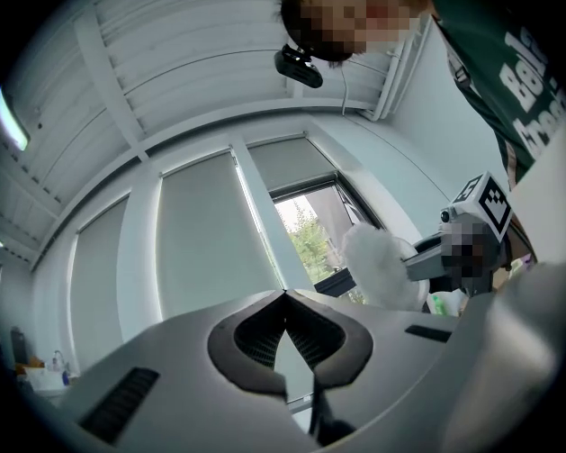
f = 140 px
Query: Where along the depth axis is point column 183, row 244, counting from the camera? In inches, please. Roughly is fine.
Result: 30 in
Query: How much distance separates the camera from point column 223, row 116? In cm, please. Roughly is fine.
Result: 97 cm
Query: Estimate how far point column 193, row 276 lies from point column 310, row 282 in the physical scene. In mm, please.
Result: 657 mm
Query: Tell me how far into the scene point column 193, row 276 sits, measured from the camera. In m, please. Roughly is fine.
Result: 0.68 m
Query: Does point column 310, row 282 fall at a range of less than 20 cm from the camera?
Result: no
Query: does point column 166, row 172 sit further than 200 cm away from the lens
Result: no
